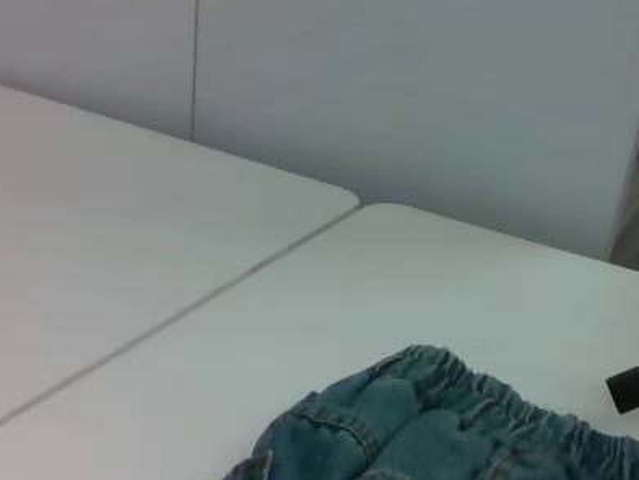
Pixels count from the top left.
**Please tell me the depth of the ruffled waist at column 521, row 415 as seen from the camera. (Unit: metres) Digits only.**
0.464

**Any idea how far the spot at column 597, row 261 is from the ruffled waist at column 521, row 415, in metres? Digits only.**
0.321

**Could you estimate how far the spot at column 13, row 122 is from the camera, in metres? Digits only.**
0.908

**Is the spot at column 288, row 69 less than 0.6 meters out from the lens?**
no

**checking depth order, the spot at column 625, row 475 or the spot at column 597, row 261 nearer the camera?**
spot at column 625, row 475

**Between the spot at column 447, row 342 and the spot at column 265, row 173, which is nearer the lens?**
spot at column 447, row 342

